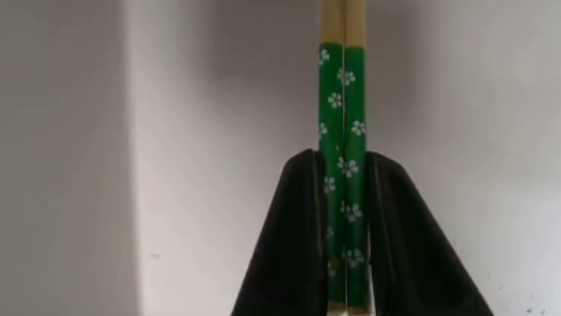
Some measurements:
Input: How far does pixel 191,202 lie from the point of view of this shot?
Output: I'd say 20.9 cm.
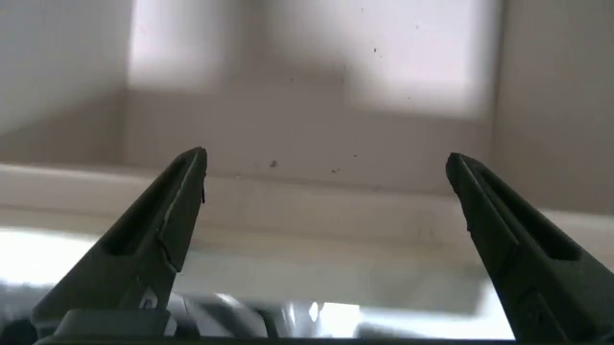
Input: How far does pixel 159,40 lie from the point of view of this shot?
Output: I'd say 25.7 cm.
